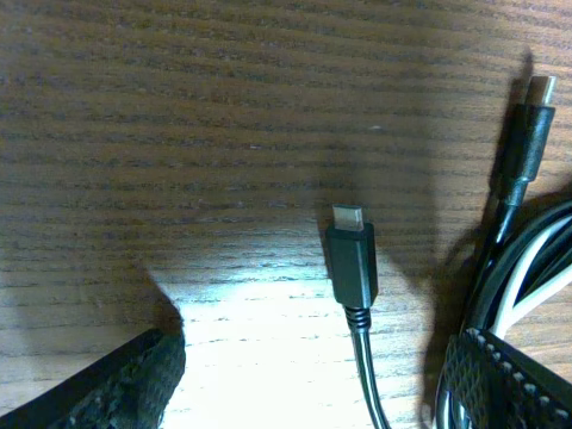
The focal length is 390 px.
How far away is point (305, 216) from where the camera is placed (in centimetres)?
9.3

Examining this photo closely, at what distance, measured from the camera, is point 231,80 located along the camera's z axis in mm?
80

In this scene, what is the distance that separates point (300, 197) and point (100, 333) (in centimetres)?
5.7

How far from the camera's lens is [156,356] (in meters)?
0.091

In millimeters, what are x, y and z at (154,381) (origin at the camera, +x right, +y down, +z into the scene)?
(-30, 38, 91)

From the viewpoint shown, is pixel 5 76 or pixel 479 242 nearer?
pixel 5 76

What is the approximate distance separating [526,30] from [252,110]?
68 millimetres

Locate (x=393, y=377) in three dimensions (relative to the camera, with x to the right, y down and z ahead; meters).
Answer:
(0.033, 0.050, 0.116)

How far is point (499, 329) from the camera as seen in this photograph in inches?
3.79

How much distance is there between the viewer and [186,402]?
10.5 cm

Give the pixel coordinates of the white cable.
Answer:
(517, 277)

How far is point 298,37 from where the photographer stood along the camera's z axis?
0.261ft

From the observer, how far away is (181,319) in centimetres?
9.7

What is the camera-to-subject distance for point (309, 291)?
0.330ft

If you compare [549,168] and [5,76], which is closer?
[5,76]

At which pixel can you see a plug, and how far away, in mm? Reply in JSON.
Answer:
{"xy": [352, 257], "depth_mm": 87}

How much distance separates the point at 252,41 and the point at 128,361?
2.71 inches
